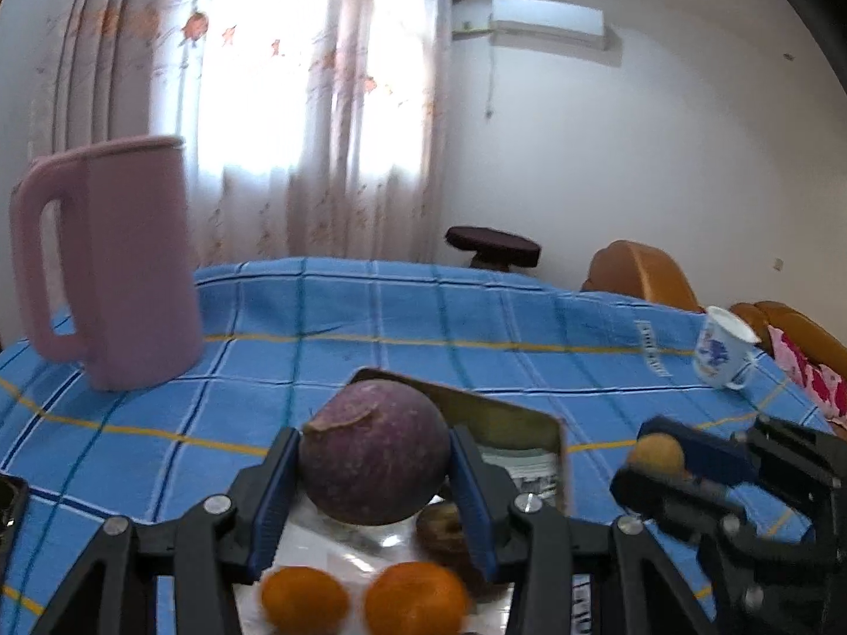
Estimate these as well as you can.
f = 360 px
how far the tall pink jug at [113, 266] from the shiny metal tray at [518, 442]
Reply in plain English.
They're about 33.3 centimetres apart.
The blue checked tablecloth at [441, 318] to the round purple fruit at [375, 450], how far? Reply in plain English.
The distance is about 31.1 centimetres.
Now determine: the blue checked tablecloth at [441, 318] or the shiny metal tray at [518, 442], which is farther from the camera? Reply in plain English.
The blue checked tablecloth lies farther out.
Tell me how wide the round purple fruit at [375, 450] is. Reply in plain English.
Just about 4.5 centimetres.
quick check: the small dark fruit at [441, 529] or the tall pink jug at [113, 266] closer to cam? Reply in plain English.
It's the small dark fruit.
